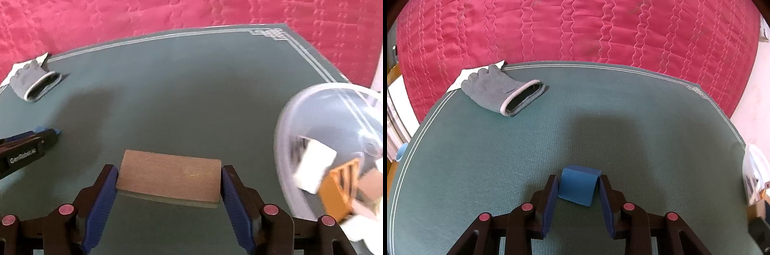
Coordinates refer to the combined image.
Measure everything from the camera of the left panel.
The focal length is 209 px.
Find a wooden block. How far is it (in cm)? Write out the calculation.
Location: (170, 178)
Endpoints: (167, 203), (172, 154)
Apparent span = √((172 − 167)² + (203 − 154)²) = 49 px
Physical span ≈ 2.9 cm
Depth = focal length × physical span ÷ apparent span = 209 × 2.9 ÷ 49 = 12.4 cm
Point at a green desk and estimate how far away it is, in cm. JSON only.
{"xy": [167, 87], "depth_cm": 29.7}
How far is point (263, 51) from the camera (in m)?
0.342
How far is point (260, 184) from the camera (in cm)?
16.4
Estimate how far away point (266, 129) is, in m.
0.210
